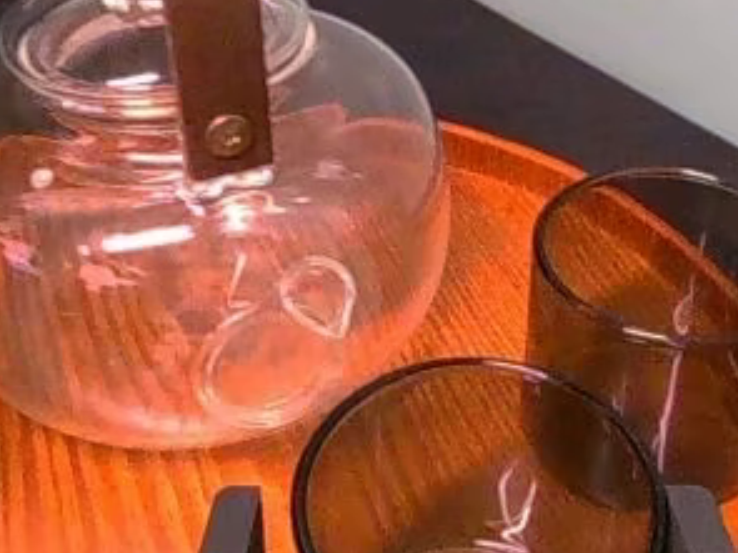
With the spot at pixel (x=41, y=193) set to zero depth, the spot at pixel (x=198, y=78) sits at -3 centimetres.
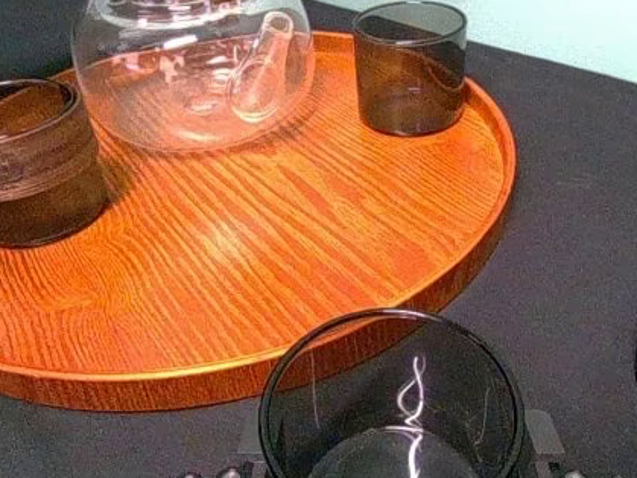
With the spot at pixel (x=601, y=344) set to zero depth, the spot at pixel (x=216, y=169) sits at 12 centimetres.
